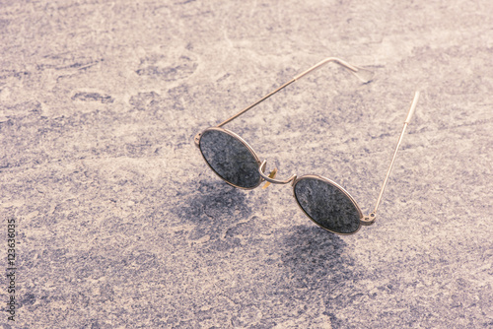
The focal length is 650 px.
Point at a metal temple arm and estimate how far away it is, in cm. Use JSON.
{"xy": [353, 69], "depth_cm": 47.3}
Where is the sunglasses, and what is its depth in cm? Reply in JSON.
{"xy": [305, 187], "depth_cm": 39.7}
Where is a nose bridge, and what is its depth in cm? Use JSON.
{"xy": [272, 179], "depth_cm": 39.9}
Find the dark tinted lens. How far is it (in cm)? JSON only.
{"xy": [327, 205], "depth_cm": 39.0}
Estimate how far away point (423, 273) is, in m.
0.393
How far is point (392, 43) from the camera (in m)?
0.511
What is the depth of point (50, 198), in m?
0.423
